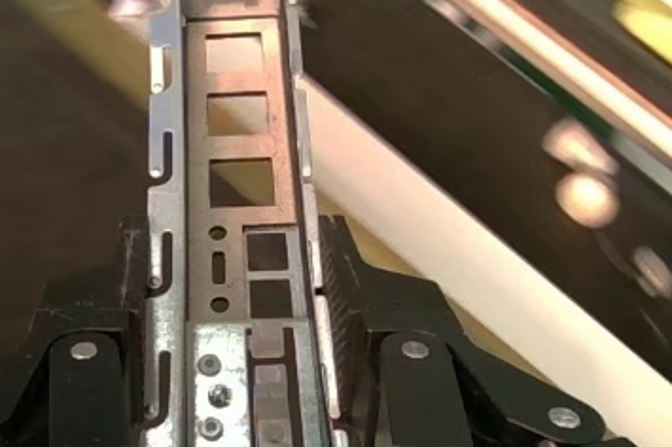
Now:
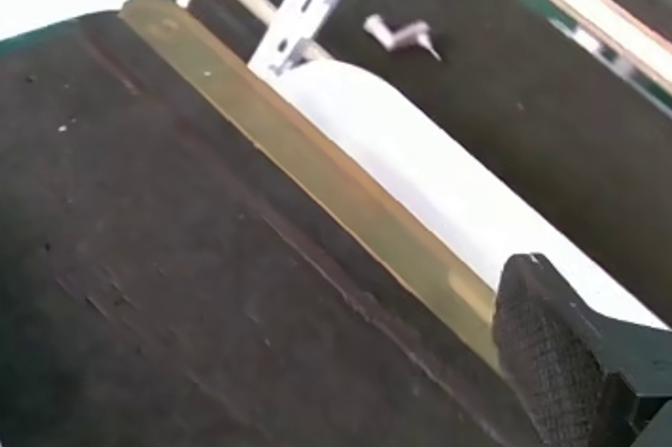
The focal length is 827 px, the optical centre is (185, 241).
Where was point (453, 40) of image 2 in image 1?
[326, 11]
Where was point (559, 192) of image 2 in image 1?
[425, 150]
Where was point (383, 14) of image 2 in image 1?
out of view
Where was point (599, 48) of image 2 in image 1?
[462, 19]
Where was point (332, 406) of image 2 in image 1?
hidden
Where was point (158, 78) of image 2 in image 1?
[11, 13]
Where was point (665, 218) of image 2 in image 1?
[520, 170]
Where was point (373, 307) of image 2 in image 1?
hidden
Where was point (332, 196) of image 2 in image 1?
hidden
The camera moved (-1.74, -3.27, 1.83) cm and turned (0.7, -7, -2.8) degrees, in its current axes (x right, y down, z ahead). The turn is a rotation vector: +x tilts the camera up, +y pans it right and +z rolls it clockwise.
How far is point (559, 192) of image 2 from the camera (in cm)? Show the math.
Same point in image 1: (425, 150)
Lens distortion: small
Without the rotation = (425, 150) rotated by (-0.7, 7, 2.8) degrees = (543, 171)
Shift in y = 171 - 192 = -21 px
Pixels from centre = 171 - 241 = -70 px
Depth = (focal length * move down - pixels from centre * move ahead) / shift = (827 * (-3.27) - (-70) * 1.83) / (-21) = (-2704.29 - (-128.1)) / (-21) = -2576.19 / (-21) = 122.7 cm
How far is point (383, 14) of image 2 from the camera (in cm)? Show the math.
Same point in image 1: out of view, so can't triangulate
Depth ≈ 133.1 cm
